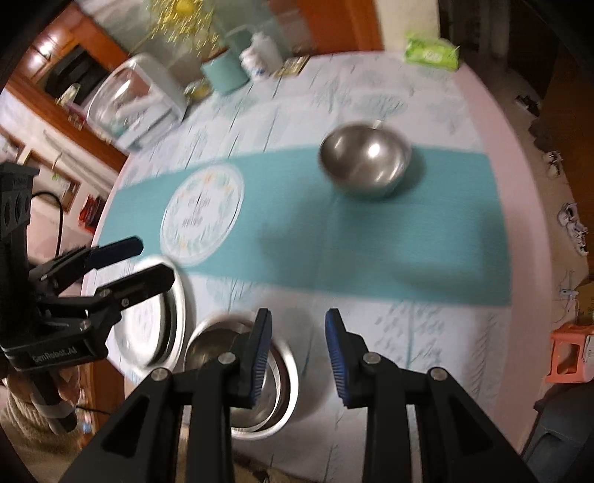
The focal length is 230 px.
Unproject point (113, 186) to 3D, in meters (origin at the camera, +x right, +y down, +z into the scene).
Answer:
(-0.695, -0.261, 0.615)

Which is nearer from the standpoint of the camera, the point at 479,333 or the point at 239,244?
the point at 479,333

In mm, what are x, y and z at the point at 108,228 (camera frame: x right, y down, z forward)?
(-597, -87, 526)

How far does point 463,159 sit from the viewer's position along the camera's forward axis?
25.1cm

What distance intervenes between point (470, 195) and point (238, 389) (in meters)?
0.333

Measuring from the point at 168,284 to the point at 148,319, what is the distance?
289 millimetres

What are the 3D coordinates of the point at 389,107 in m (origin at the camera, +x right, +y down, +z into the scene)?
(0.164, -0.267, 0.320)

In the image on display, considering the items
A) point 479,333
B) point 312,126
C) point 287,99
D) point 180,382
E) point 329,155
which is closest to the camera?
point 180,382

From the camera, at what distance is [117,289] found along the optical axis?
97 mm

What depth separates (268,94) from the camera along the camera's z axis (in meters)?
0.441

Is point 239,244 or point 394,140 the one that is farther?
point 239,244

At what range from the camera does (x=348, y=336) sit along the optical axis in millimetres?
96

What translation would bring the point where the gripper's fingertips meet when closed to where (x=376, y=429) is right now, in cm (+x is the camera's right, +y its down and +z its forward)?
(2.0, 1.1, -8.4)

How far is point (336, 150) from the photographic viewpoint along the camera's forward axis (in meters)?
0.272

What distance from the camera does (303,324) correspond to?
0.867 ft

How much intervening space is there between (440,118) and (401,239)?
9.86 inches

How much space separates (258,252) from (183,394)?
0.847ft

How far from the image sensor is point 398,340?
223 mm

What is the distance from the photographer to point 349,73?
1.264ft

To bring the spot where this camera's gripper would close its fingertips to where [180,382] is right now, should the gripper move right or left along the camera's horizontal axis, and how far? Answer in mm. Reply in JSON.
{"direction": "left", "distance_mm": 44}

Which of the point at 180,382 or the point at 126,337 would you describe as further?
the point at 126,337

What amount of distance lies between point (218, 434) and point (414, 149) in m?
0.372

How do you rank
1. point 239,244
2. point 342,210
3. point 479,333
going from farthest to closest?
point 239,244
point 342,210
point 479,333

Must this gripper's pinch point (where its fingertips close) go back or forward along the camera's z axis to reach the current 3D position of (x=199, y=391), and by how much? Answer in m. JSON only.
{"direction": "back", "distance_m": 0.070}

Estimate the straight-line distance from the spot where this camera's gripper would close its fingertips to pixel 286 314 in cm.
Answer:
15.1

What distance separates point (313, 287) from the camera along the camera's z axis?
0.898 feet

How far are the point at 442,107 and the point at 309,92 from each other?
0.276m
